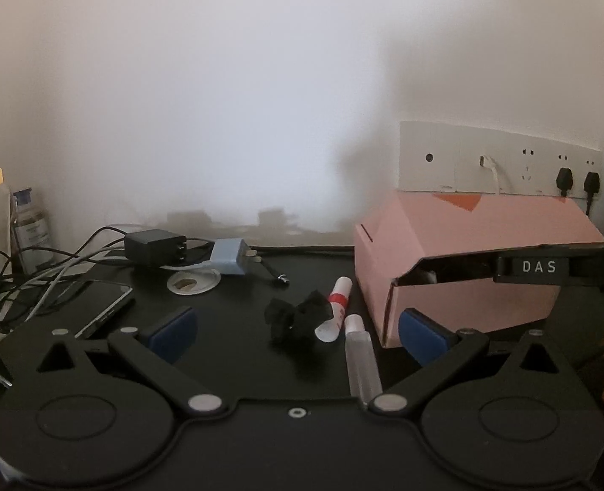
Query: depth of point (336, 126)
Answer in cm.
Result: 36.7 centimeters.
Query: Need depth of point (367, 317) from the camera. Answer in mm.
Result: 258 millimeters.
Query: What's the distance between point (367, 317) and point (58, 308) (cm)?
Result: 28.9 centimeters.
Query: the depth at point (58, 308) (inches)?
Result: 9.2 inches.
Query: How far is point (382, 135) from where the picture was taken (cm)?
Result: 36.9 centimeters.
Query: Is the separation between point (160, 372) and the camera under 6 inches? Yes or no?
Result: Yes.
